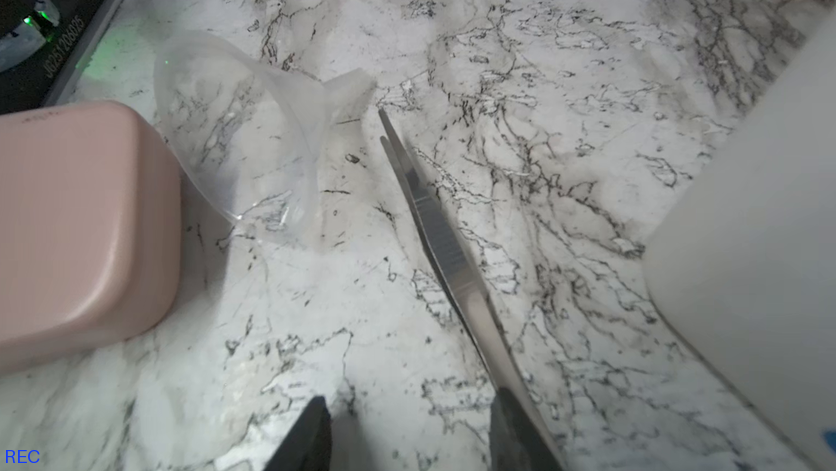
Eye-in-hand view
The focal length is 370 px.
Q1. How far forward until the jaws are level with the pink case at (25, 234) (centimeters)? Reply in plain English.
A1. The pink case at (25, 234) is 2.3 centimetres ahead.

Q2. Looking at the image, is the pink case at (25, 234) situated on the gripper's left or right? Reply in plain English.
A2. The answer is left.

